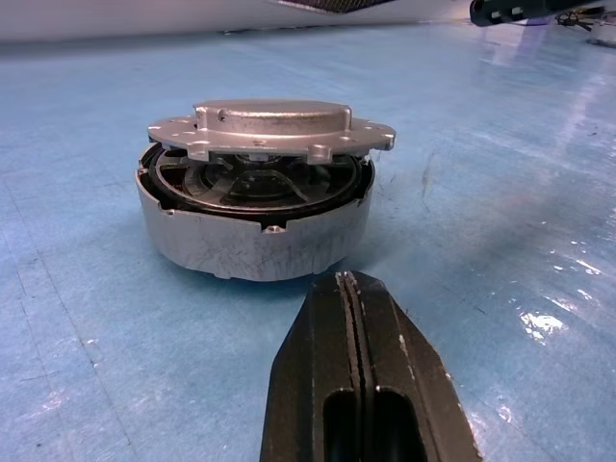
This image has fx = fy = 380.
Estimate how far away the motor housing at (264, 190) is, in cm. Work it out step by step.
Actual size ≈ 8.0 cm
Edges: (137, 186), (372, 194)
Size in pixels = √((372 - 137)² + (194 - 186)²) = 235 px
Depth = focal length × actual size / size in pixels = 380 × 8.0 / 235 = 12.9 cm
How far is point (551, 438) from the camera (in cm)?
10.8
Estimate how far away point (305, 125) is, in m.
0.115
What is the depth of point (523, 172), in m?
0.256
